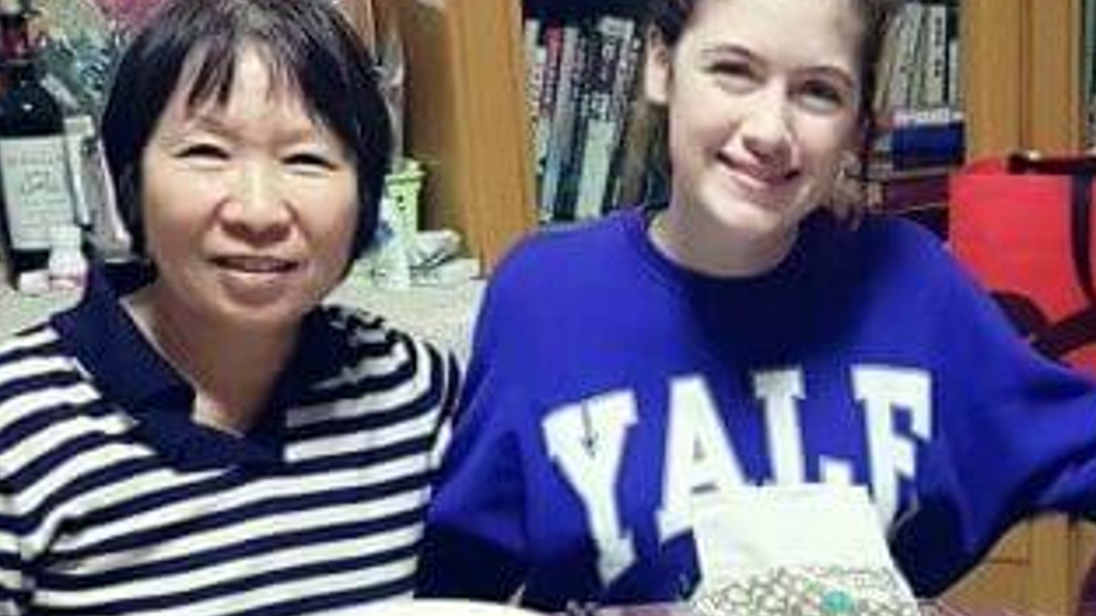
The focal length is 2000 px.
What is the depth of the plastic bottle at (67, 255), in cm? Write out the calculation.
Edges: (67, 223), (67, 289)
Physical size ≈ 8.9 cm
Size in pixels = 289 - 223 = 66 px
Distance from the camera = focal length * physical size / size in pixels = 2000 * 8.9 / 66 = 269.7 cm
